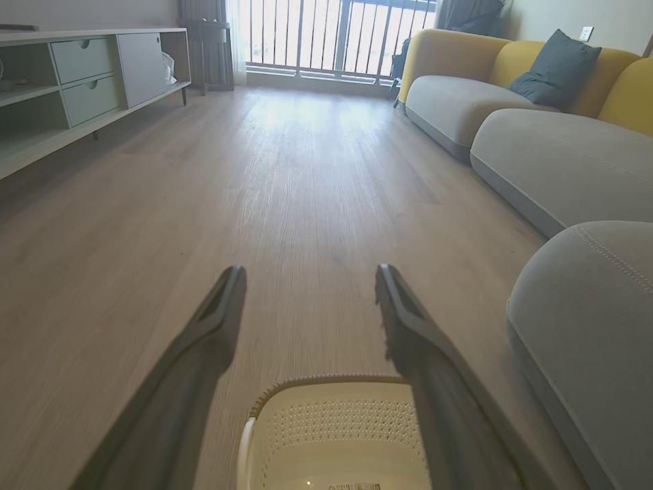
**Question:** Camera distance of pixel 72,293? No need to be exact.
**Answer:** It's roughly 78 cm from the lens.

**Question:** Camera distance of pixel 124,386? No need to be exact.
**Answer:** It's roughly 60 cm from the lens.

**Question:** Camera distance of pixel 11,220? No need to be exact.
**Answer:** It's roughly 100 cm from the lens.

**Question:** Camera distance of pixel 121,88? No need to be exact.
**Answer:** It's roughly 144 cm from the lens.

**Question:** Camera distance of pixel 271,226? No need to be exact.
**Answer:** It's roughly 111 cm from the lens.

**Question:** Camera distance of pixel 106,414? No need to be exact.
**Answer:** It's roughly 56 cm from the lens.

**Question:** depth of pixel 461,270
No need to be exact.
**Answer:** Roughly 101 cm.

